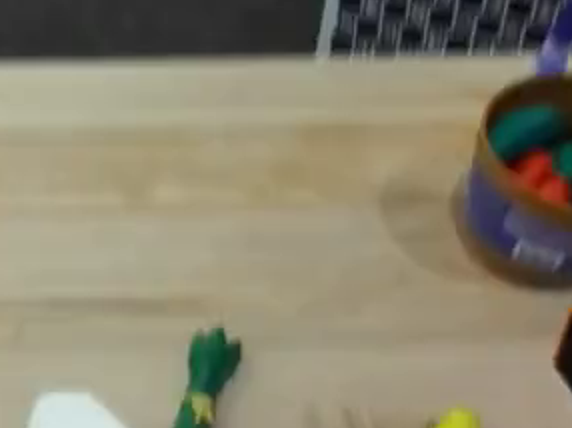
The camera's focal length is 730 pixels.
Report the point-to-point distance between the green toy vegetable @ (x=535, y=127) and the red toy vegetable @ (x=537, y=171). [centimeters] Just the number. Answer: 3.1
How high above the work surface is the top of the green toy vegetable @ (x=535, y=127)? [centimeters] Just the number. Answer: 8.9
